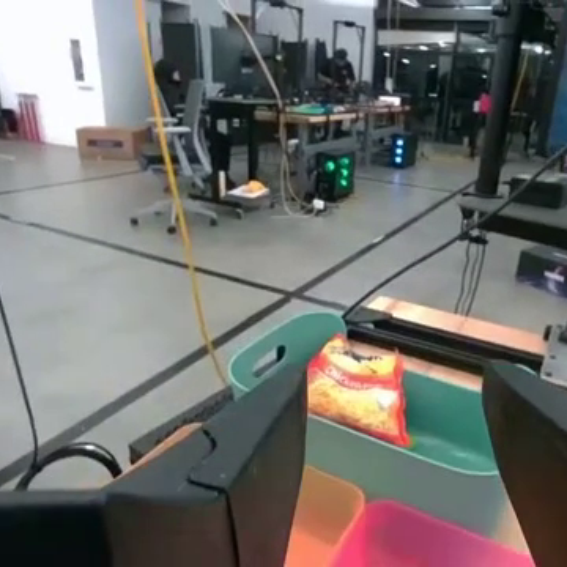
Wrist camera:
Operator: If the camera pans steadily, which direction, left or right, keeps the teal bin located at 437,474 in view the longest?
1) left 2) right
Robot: 2) right
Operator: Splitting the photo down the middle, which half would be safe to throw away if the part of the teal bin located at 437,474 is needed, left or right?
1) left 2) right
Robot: 1) left
